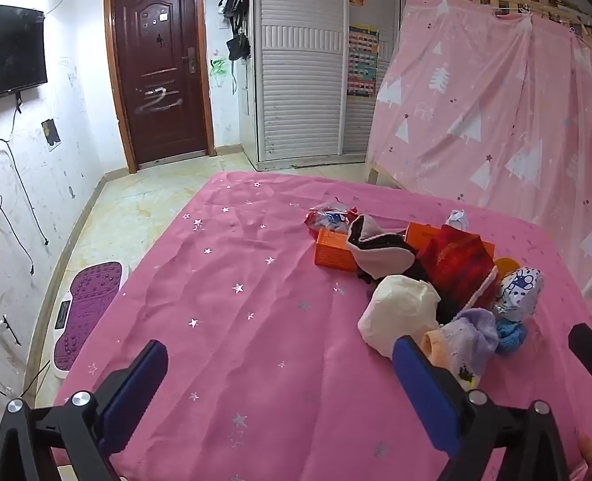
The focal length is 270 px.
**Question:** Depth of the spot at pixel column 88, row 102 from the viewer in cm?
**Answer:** 172.5

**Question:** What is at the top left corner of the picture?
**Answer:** It is a dark flat screen, like a TV, mounted on the wall.

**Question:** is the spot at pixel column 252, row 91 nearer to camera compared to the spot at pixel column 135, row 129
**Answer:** Yes.

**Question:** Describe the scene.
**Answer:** A pink surface with a star print fills the middle of a room, with a pile of crumpled cloths, wrappers and orange boxes on its right side. Behind it are a dark brown door, white louvered doors and a hanging pink curtain with white tree shapes. Black and blue gripper fingers show along the bottom edge.

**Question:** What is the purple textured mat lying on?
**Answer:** The purple textured mat is on a white device on the floor.

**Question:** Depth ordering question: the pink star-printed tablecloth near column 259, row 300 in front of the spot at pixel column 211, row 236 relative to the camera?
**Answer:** Yes.

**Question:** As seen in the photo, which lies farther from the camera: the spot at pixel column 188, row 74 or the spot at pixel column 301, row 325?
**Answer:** spot at pixel column 188, row 74

